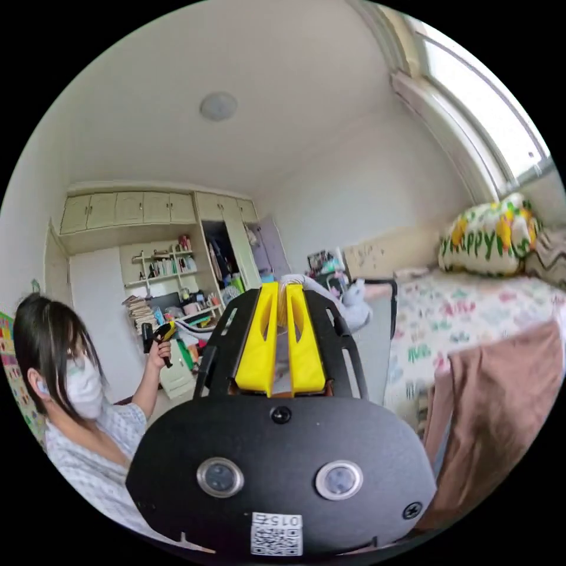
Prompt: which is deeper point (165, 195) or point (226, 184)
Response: point (226, 184)

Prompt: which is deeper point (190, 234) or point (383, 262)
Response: point (190, 234)

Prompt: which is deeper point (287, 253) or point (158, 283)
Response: point (287, 253)

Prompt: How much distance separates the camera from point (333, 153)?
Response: 7.3 feet

